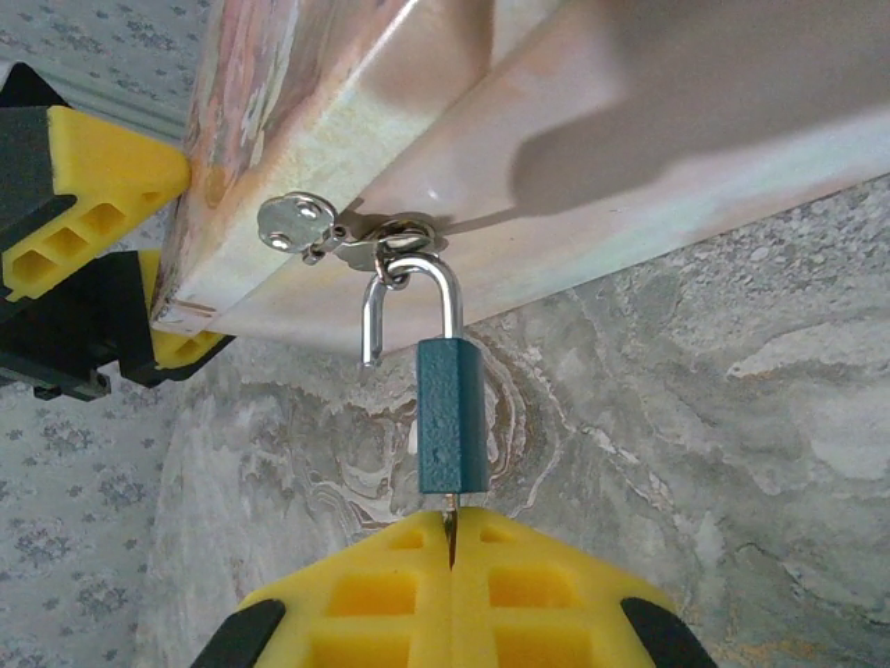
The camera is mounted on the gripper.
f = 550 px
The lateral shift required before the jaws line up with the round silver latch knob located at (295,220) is 2.9 cm to the left.
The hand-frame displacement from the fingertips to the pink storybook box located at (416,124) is 0.5 cm to the left, 6.6 cm up and 1.3 cm forward.
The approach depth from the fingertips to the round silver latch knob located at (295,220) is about 3.1 cm.
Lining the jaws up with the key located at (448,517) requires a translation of 0.1 cm to the left and 0.8 cm up.
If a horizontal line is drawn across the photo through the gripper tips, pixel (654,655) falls below it.
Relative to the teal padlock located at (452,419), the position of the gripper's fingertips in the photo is lower.
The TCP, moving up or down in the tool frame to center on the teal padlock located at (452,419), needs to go 2.3 cm up.
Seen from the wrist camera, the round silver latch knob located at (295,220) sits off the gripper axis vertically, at 4.8 cm up.
